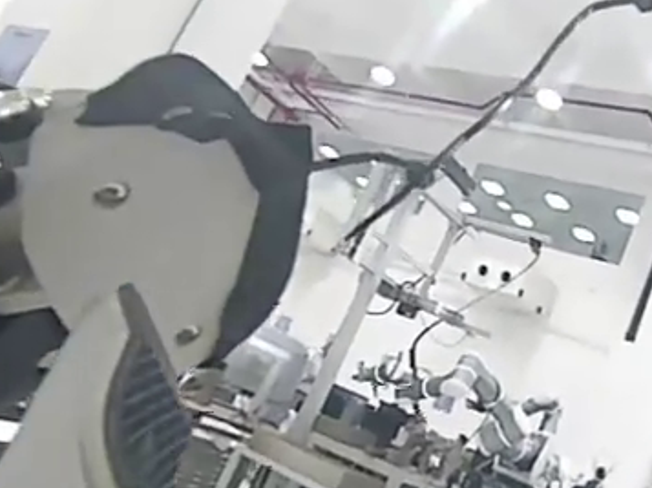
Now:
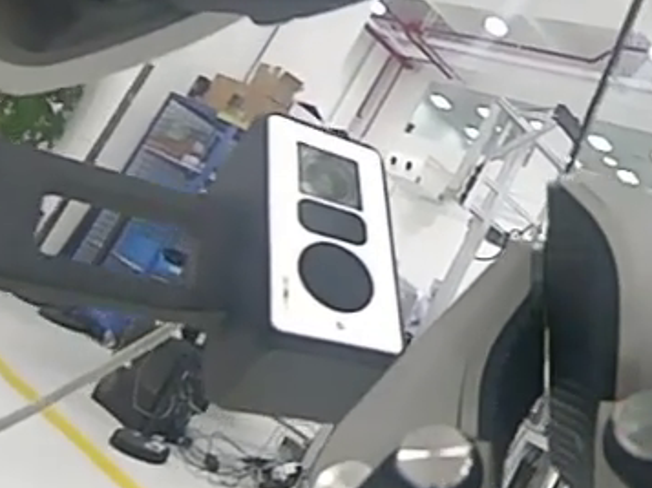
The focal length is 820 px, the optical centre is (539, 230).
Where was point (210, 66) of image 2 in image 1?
hidden
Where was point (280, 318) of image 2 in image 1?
moved
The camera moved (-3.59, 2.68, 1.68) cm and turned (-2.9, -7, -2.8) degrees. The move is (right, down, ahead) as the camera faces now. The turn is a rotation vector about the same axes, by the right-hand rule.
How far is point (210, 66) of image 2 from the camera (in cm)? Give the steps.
Same point in image 1: hidden, so can't triangulate
Depth by eye ≈ 504.5 cm
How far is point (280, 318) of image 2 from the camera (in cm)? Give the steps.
Same point in image 1: it moved, so can't triangulate
Depth by eye ≈ 16.2 cm
